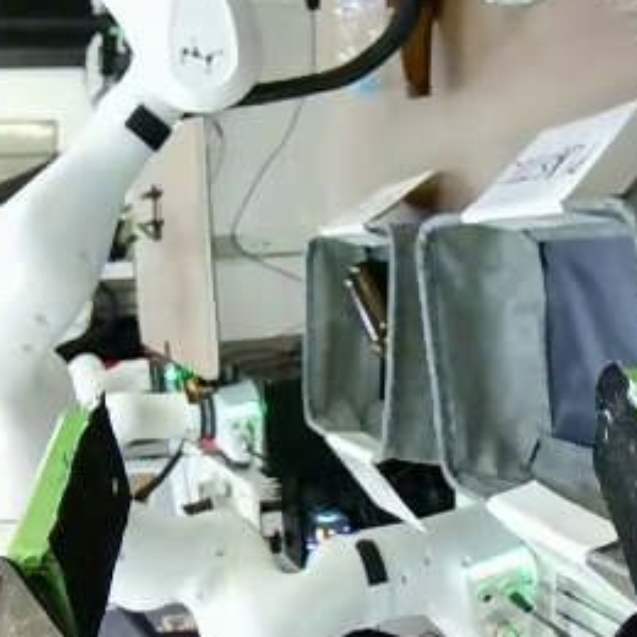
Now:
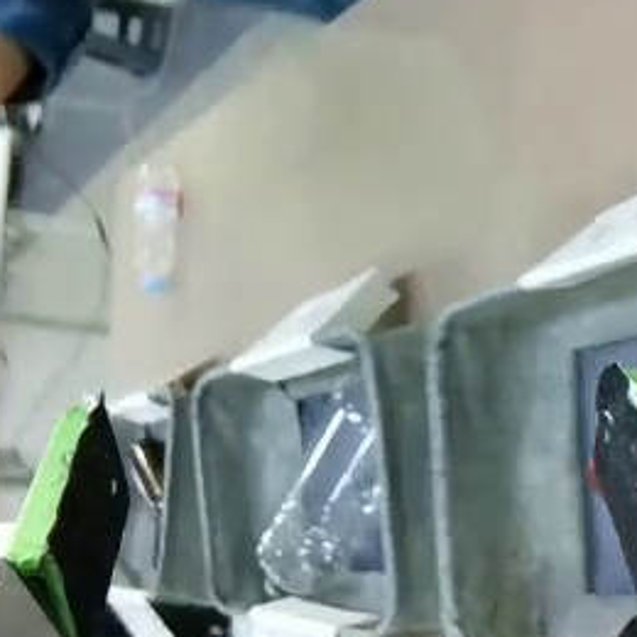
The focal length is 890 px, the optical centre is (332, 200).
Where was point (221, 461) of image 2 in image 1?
[451, 316]
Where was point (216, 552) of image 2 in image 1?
[448, 420]
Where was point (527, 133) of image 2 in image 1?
out of view
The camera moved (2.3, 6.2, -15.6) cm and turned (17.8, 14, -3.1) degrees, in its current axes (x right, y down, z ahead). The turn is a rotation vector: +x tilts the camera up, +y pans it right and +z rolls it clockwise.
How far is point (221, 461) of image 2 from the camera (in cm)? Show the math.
Match in image 1: (451, 316)
Lens distortion: too large to triangulate
Depth: about 81.8 cm
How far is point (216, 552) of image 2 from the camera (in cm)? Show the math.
Match in image 1: (448, 420)
Lens distortion: too large to triangulate
Depth: about 78.3 cm
